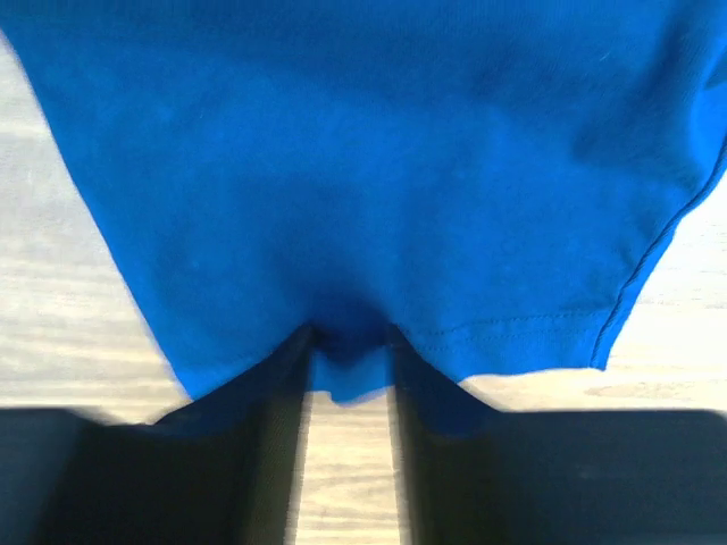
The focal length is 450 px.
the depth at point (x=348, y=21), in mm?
Depth: 104 millimetres.
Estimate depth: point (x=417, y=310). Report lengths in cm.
14.7 centimetres or so.
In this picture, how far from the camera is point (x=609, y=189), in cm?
It's 13.0 centimetres away.
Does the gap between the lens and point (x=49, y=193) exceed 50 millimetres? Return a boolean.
true
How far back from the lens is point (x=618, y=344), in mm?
163 millimetres from the camera.
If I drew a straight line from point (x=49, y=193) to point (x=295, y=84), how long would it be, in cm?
Straight line: 7.7 centimetres.
